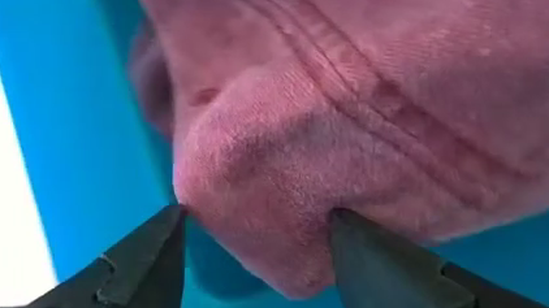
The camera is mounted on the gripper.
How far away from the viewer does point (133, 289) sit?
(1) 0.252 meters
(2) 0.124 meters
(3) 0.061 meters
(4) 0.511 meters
3

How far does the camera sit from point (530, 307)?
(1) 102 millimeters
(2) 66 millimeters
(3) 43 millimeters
2

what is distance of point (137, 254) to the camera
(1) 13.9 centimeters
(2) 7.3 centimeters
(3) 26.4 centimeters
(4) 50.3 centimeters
2

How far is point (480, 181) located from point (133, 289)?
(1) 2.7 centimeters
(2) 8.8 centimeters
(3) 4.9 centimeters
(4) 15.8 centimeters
2

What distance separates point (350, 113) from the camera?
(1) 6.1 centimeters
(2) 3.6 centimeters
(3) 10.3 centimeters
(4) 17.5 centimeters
3

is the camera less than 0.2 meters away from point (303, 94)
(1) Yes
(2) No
1

